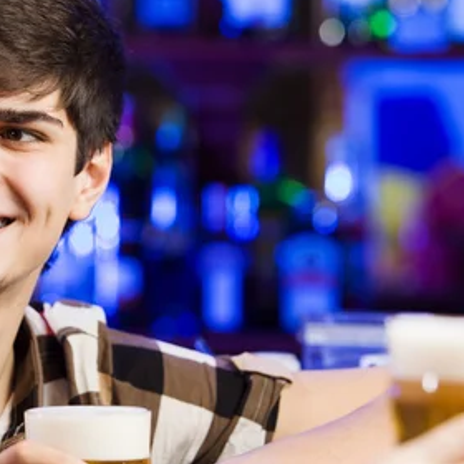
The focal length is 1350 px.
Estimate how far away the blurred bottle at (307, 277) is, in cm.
345.9
